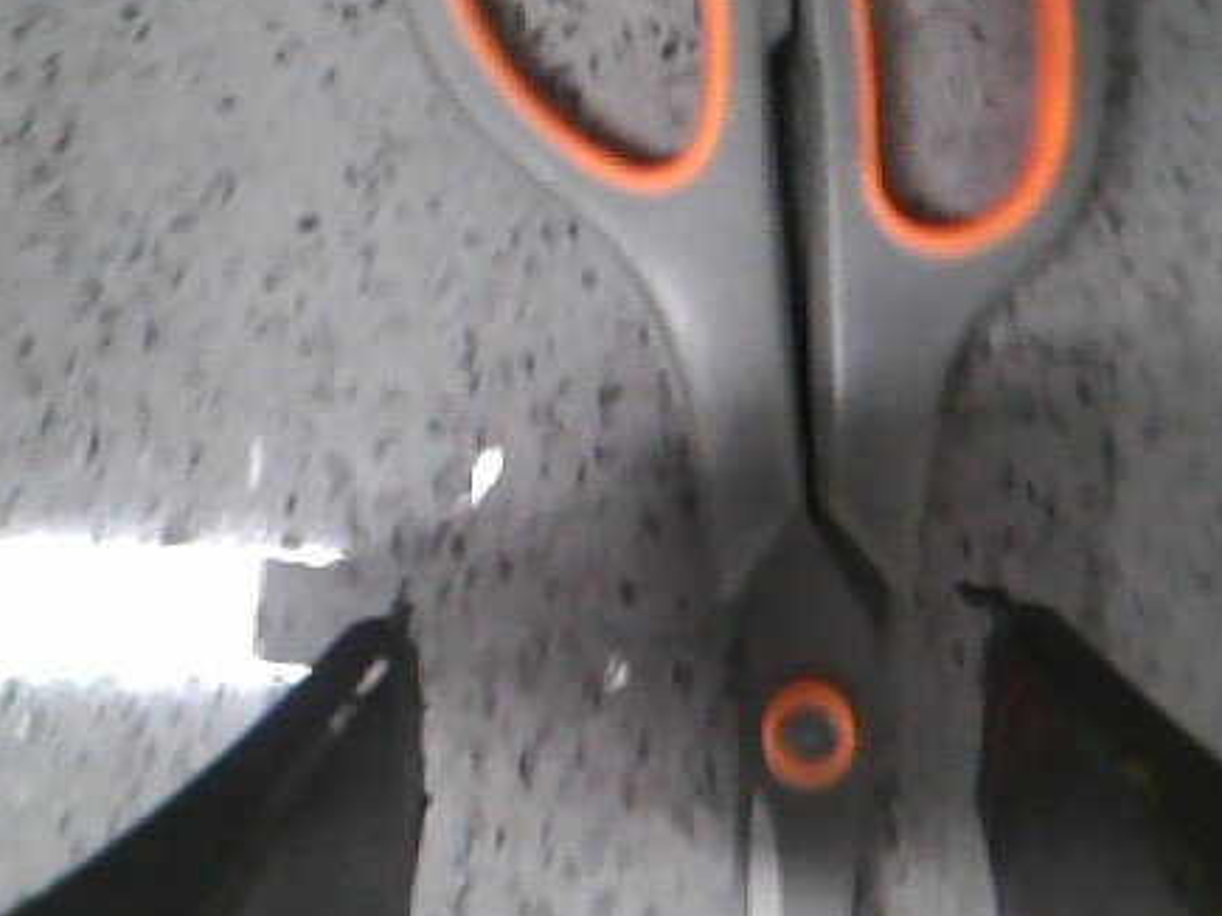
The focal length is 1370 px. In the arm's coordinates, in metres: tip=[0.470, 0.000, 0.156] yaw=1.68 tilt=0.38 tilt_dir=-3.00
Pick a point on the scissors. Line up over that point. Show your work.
Scissors: at (821, 304)
Going straight down, the gripper lands at: (714, 621)
Error right in the picture ≈ 0.014 m
Error up in the picture ≈ 0.037 m
Picture right, in the arm's axes = (cos(yaw), sin(yaw)) = (cos(1.68), sin(1.68)) = (-0.109, 0.994)
Picture up, in the arm's axes = (-sin(yaw), cos(yaw)) = (-0.994, -0.109)
Move = error right · picture right + error up · picture up = 0.014 · (-0.109, 0.994) + 0.037 · (-0.994, -0.109) = (-0.038, 0.010) m
New position = tip + move = (0.470, 0.000) + (-0.038, 0.010) = (0.432, 0.010) m
Length of the move = √((-0.038)² + 0.010²) = 0.039 m
Lined up before moving (within 0.02 m)? 0.039 ≥ 0.02, so no
